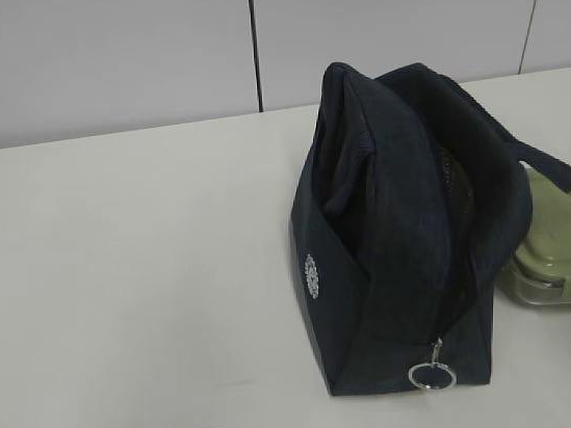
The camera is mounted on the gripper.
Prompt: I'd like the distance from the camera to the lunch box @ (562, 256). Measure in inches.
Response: 16.2

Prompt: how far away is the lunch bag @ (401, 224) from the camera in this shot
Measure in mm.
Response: 298

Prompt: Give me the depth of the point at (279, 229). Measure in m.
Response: 0.534

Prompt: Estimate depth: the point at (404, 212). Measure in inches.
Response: 11.7

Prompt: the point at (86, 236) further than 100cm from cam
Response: Nope.

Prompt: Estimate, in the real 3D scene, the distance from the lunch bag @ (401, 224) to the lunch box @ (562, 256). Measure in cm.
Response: 19.0

